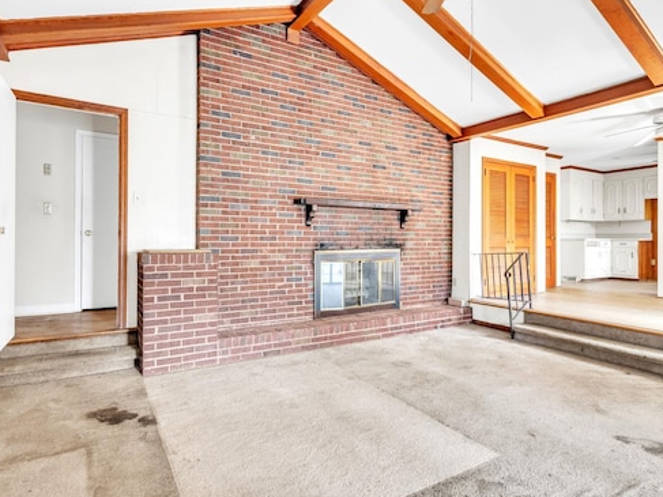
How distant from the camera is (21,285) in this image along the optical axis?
467cm

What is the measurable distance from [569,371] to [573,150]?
4.49 meters

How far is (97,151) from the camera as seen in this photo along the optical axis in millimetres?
5011

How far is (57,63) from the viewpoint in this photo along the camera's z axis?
3.59 meters

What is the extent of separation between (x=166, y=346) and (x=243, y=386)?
0.86m

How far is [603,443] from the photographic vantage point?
2.35 meters

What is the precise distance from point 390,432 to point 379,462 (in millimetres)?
350

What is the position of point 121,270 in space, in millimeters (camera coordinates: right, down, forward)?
(-1934, 198, 3892)

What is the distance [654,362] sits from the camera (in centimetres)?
354

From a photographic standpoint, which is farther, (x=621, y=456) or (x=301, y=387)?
(x=301, y=387)

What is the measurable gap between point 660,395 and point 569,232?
21.2 feet

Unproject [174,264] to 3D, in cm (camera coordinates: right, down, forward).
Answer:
(-140, 14, 376)

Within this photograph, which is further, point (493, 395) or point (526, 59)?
point (526, 59)

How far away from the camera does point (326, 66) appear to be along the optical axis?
488 cm

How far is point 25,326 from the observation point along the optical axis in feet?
13.7

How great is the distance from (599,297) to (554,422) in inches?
166

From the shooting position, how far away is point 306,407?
2.95 m

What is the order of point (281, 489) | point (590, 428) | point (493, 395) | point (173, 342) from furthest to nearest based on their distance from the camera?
point (173, 342)
point (493, 395)
point (590, 428)
point (281, 489)

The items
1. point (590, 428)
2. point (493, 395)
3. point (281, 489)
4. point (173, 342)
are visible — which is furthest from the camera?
point (173, 342)

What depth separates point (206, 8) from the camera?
12.6 feet

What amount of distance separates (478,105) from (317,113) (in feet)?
6.85

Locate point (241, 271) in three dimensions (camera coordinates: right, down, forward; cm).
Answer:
(-94, 24, 435)

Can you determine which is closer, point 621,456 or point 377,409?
point 621,456
